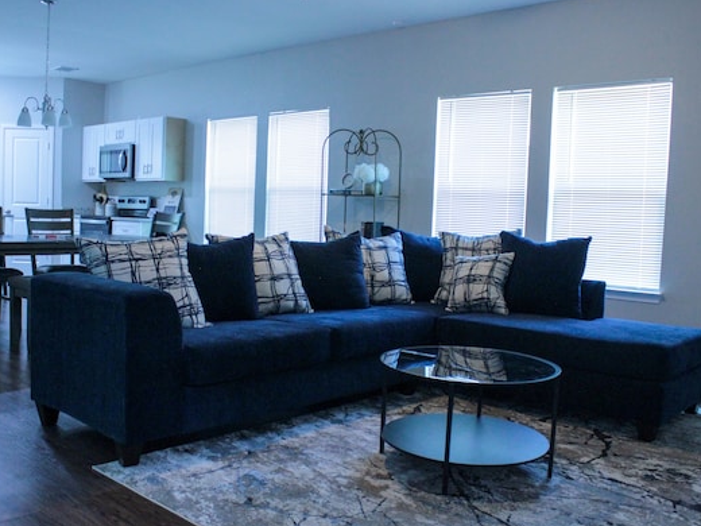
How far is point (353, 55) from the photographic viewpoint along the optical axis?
20.8 ft

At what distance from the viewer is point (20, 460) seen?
112 inches

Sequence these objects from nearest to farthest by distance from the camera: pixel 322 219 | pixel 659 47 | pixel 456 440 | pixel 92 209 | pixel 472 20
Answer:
1. pixel 456 440
2. pixel 659 47
3. pixel 472 20
4. pixel 322 219
5. pixel 92 209

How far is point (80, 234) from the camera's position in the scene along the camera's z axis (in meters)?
8.22

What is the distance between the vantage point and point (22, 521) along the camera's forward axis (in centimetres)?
231

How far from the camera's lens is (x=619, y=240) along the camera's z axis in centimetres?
500

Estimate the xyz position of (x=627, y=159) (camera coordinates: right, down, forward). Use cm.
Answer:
(190, -71, 495)

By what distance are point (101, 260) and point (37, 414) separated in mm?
883

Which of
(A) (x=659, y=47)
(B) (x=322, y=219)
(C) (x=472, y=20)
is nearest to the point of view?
(A) (x=659, y=47)

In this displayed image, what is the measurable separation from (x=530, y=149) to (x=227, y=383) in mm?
3235

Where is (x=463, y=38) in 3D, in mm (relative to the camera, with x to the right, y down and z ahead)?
(892, -1784, 5653)

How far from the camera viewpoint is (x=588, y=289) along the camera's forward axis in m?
4.34

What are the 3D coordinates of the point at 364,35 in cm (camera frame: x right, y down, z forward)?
(12, -201, 626)

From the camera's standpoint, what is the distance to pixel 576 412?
3.95m

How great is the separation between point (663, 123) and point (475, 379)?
115 inches

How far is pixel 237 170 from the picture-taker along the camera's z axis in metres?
7.47

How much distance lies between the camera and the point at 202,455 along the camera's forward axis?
118 inches

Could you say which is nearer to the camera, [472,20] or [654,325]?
[654,325]

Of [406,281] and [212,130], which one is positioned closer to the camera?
[406,281]

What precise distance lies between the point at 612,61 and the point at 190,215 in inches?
190

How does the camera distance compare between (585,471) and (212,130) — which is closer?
(585,471)

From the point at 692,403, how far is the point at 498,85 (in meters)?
2.76

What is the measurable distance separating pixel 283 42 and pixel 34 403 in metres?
4.23
